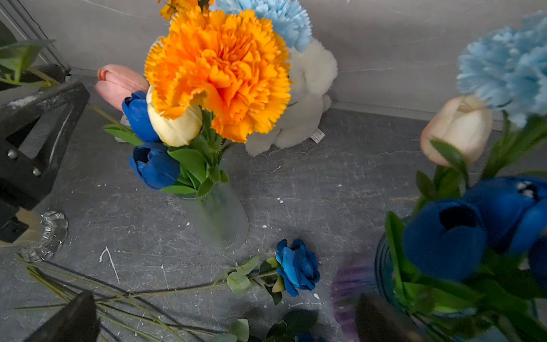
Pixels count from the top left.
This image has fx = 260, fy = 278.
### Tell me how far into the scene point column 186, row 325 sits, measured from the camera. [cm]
Approx. 40.0 cm

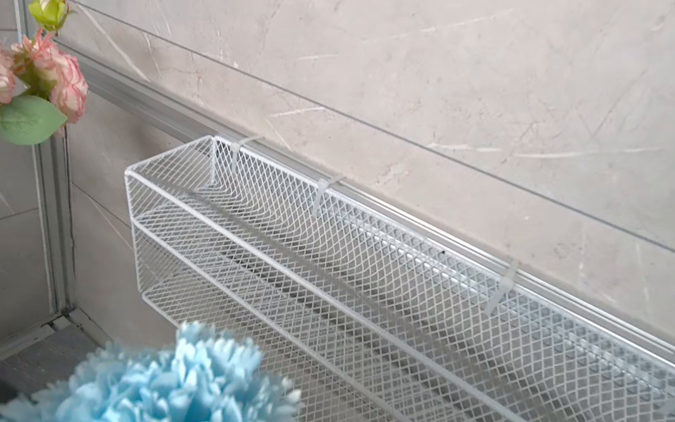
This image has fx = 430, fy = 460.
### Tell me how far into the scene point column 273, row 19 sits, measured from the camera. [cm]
Approx. 36.9 cm

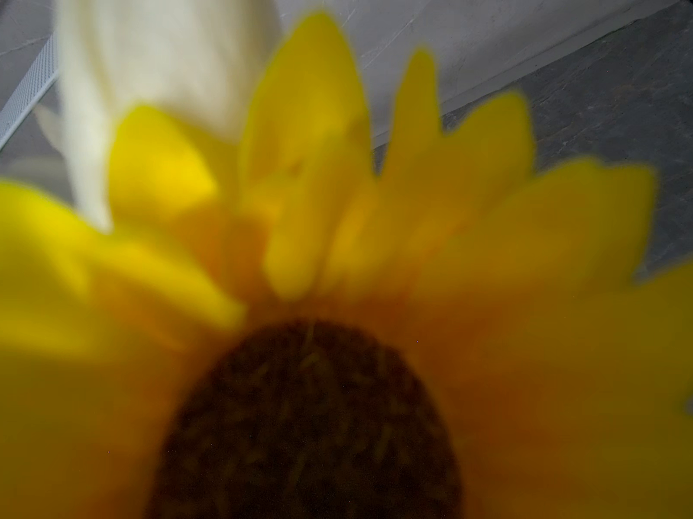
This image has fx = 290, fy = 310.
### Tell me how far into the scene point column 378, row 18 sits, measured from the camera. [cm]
Approx. 31.9 cm

